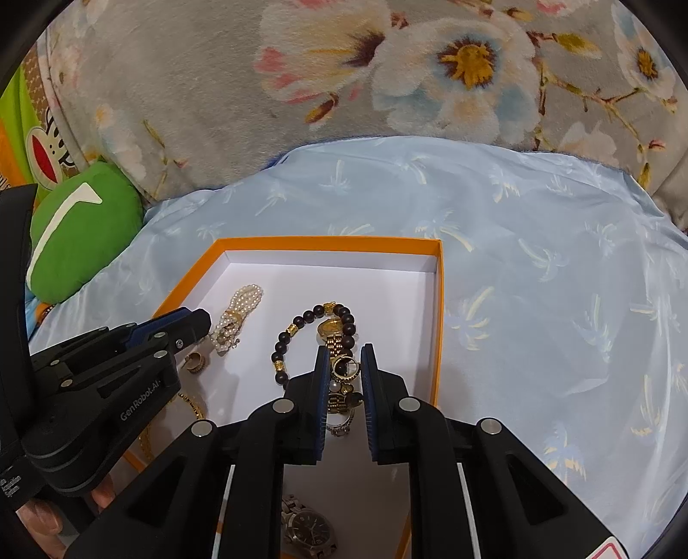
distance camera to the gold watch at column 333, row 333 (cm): 16.4
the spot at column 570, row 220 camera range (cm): 18.9
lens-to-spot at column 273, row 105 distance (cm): 29.1
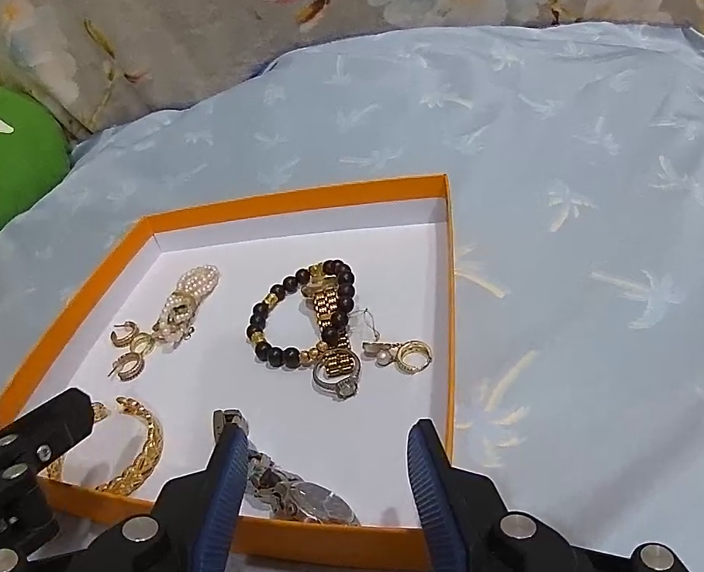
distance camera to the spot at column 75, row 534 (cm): 15.5
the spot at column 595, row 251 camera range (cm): 23.7
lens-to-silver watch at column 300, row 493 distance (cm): 14.4
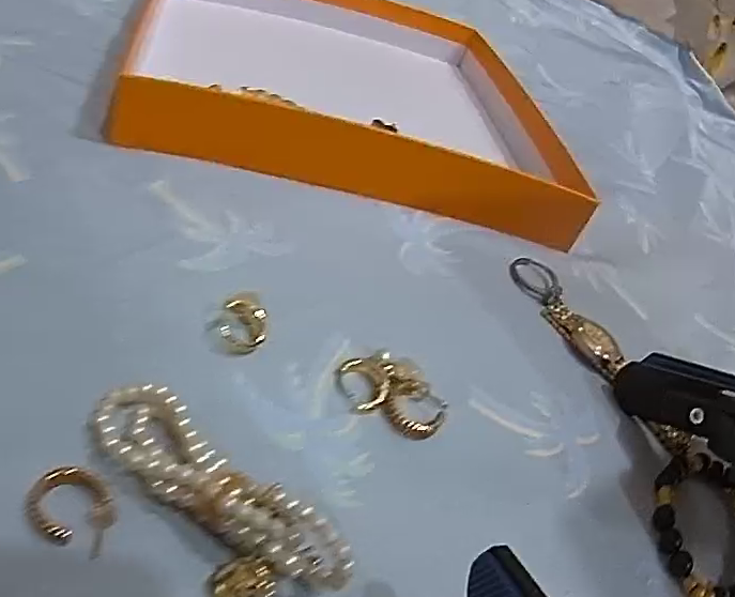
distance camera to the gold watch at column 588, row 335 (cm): 25.0
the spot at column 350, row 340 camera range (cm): 20.0
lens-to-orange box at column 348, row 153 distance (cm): 25.3
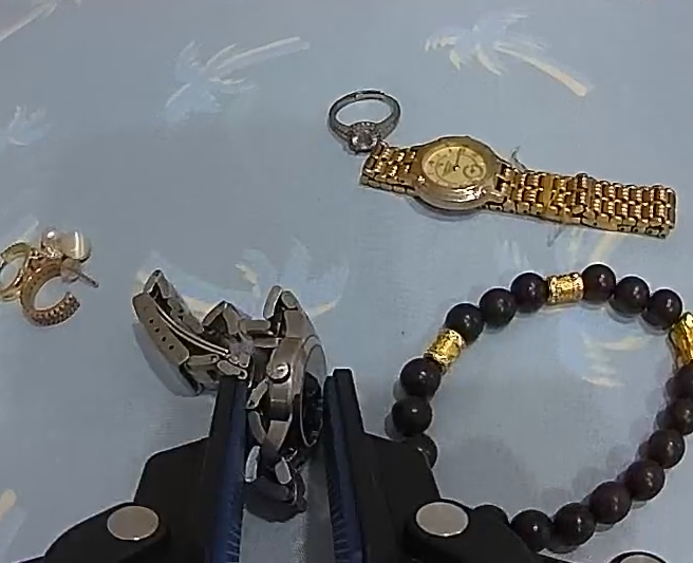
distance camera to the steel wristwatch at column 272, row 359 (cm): 12.6
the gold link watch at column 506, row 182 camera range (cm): 15.8
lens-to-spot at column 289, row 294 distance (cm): 14.3
